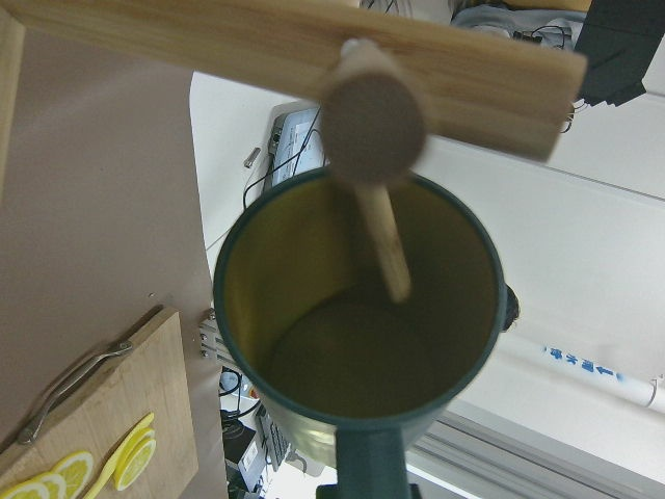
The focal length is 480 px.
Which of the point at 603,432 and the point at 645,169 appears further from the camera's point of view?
the point at 603,432

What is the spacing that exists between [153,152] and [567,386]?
2.56 metres

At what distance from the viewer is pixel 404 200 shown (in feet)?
0.46

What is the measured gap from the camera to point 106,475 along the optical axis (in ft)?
1.55

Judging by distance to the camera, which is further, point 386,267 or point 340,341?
point 340,341

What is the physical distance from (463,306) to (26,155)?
0.30 meters

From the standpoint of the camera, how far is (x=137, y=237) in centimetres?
43.6

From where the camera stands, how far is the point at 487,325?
0.12m

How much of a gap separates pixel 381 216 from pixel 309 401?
7.1 centimetres

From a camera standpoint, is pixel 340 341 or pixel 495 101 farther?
pixel 340 341

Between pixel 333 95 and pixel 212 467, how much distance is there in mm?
835

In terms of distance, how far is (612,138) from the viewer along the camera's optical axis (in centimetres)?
212.9

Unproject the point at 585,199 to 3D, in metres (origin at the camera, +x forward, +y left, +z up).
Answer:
(2.305, -1.205, 0.254)

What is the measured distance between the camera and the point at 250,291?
0.14 m

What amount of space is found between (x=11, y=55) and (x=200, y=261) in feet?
1.34

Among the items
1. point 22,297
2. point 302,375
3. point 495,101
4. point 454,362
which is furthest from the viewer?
point 22,297

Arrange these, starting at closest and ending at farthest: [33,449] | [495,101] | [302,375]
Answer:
[495,101] < [302,375] < [33,449]

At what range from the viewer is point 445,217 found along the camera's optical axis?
13.1cm

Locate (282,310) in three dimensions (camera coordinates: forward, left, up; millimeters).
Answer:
(169, 18, -20)

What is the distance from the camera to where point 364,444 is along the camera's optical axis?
0.10 meters

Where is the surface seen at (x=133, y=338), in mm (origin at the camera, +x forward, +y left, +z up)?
(469, 194, -83)

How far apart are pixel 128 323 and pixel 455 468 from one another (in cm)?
37.4

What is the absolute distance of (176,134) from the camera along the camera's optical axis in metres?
0.44
